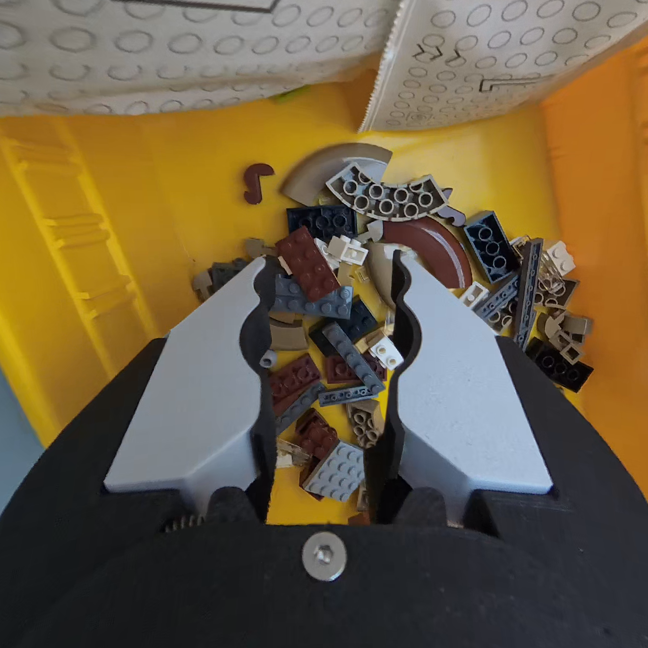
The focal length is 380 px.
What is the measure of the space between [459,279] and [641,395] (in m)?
0.097

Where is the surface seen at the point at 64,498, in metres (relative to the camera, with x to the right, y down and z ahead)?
(-0.041, 0.027, 0.065)

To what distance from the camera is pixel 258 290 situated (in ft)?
0.379

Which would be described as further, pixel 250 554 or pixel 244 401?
pixel 244 401

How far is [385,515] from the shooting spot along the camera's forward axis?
215 millimetres

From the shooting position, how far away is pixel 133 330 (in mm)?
141

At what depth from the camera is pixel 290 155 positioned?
0.173m

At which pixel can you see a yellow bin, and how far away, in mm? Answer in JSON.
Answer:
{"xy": [93, 241], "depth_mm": 130}

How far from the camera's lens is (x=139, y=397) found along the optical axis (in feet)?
0.265

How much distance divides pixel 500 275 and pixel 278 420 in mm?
139

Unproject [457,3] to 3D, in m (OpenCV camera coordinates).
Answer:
(0.031, -0.074, 0.081)

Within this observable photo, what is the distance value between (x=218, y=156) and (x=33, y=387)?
0.400ft

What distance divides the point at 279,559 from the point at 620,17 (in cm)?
13.3

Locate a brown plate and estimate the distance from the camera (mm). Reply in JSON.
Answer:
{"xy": [307, 270], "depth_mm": 171}

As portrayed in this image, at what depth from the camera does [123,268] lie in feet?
0.464

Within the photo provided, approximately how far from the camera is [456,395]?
78 millimetres

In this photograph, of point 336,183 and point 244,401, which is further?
point 336,183

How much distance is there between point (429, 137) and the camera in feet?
0.557

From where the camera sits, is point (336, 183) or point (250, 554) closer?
point (250, 554)
